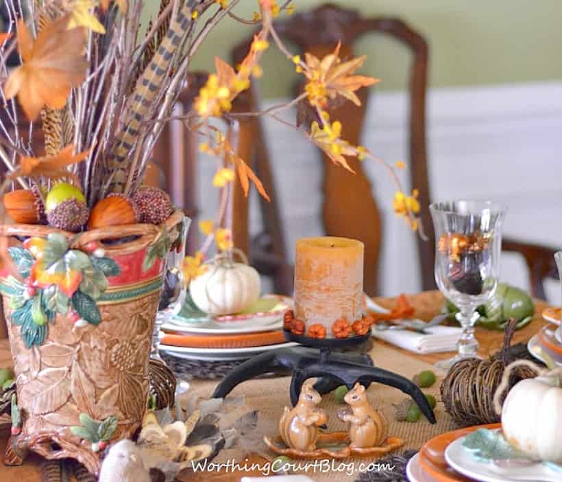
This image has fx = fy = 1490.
Is it the case that the black antler candle holder located at (322,369) is closer to the camera than the point at (212,324)? Answer yes or no.
yes
Could you estimate how far the stacked plate located at (225,331) is from the camera? Report lengths in feet. Roughly is fine.
6 feet
Which sits in front relative to the camera, the point at (45,290) or the point at (274,318)?
the point at (45,290)
How do the point at (133,410) and the glass goblet located at (467,262) compare, which is closer to the camera?
the point at (133,410)
Please determine how far apart the glass goblet located at (467,262) and the black antler candle holder located at (322,369) are. Report lengths in feet. Roughly is fine.
1 foot
Distance between the stacked plate located at (225,331) and the point at (133,410) please
Report lengths in feet. Roughly is fine.
1 foot
